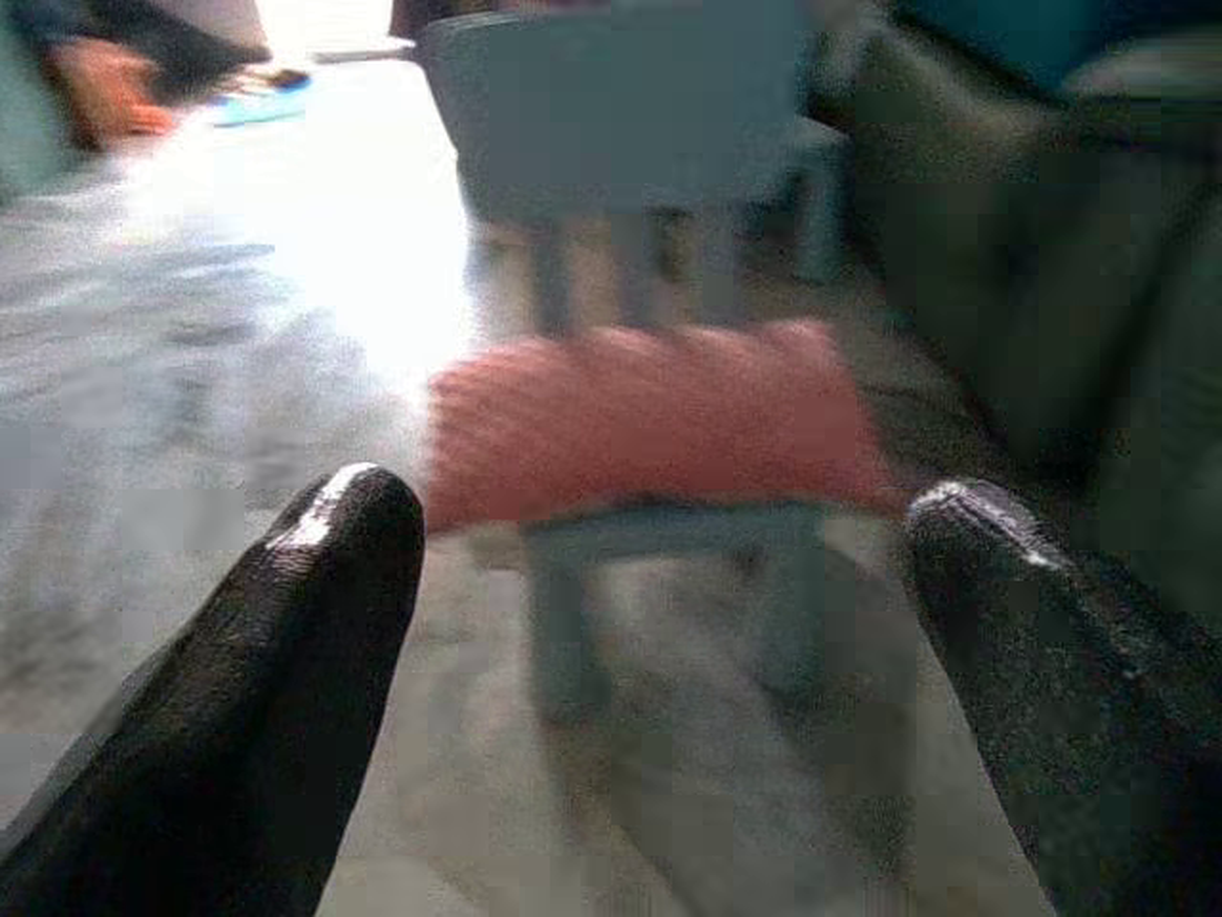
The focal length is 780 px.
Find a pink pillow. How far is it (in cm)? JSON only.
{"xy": [548, 428], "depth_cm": 69.7}
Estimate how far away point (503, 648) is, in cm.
97.2
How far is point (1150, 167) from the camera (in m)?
0.816
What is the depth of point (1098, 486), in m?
0.925
